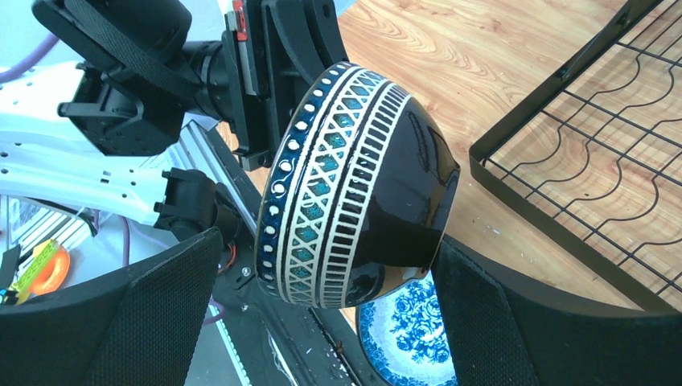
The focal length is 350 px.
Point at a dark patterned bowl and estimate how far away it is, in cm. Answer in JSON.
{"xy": [359, 195], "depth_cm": 10.9}
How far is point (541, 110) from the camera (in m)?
0.43
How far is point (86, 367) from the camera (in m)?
0.07
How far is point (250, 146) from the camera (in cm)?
21.1
